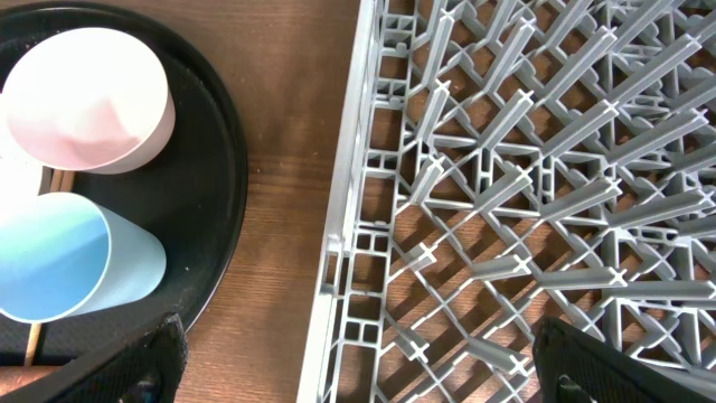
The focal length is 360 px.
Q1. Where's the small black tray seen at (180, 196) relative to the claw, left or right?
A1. left

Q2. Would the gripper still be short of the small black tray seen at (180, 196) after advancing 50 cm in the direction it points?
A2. no

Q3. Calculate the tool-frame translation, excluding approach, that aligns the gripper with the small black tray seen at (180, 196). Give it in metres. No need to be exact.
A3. 0.15 m left, 0.05 m down

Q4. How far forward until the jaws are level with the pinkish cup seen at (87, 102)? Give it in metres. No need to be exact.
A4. about 0.26 m

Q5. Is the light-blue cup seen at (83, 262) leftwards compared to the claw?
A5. yes

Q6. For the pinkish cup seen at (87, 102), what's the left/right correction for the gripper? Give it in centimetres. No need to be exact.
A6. 24 cm left

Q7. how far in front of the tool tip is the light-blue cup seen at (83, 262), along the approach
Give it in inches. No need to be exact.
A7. about 6 in

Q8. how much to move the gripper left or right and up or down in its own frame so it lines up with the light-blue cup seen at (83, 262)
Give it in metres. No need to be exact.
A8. 0.20 m left, 0.08 m down

